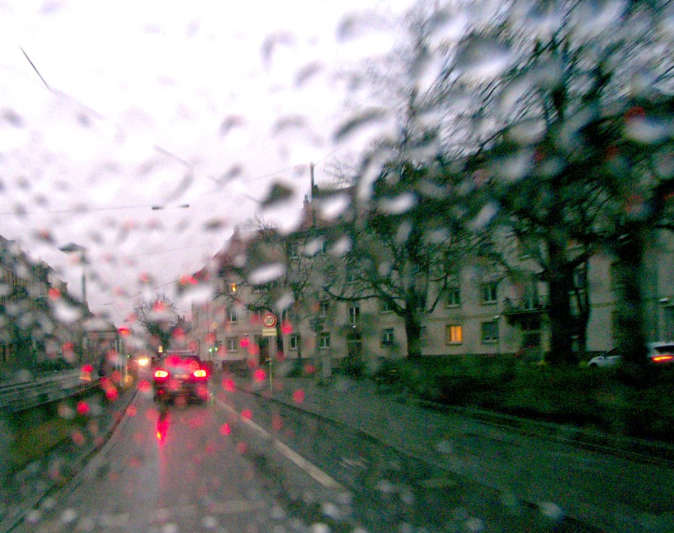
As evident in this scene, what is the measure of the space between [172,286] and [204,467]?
614 inches

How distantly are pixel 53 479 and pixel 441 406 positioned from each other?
9.62 metres

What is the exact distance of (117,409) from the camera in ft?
45.2

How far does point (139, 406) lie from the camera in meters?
15.2

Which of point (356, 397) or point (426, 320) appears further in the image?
point (426, 320)

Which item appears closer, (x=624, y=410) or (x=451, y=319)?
(x=624, y=410)

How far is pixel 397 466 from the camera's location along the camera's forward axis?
779 centimetres

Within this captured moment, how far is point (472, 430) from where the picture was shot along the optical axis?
10.8 m

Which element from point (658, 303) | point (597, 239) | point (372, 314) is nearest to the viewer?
point (597, 239)

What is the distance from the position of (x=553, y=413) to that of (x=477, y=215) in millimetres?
4047

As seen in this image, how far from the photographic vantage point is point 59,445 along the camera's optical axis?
744cm

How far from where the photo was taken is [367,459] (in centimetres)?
823

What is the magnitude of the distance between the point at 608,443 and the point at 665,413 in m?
0.80

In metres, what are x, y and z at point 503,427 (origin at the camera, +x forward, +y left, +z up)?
(10.91, -2.97, -3.02)

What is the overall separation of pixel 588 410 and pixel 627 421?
0.82m

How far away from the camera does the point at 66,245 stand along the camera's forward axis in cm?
1137

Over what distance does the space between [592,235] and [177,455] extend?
30.7ft

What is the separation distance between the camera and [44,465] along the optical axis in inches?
239

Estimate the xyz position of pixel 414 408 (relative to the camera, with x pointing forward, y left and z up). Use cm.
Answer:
(1378, -178, -346)

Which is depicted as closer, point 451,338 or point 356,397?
point 356,397

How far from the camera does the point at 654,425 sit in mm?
8791

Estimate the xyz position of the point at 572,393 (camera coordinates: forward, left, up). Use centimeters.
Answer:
(1179, -437, -252)

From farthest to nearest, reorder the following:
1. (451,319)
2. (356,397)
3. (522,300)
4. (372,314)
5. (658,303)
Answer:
(372,314) > (451,319) > (522,300) > (658,303) > (356,397)
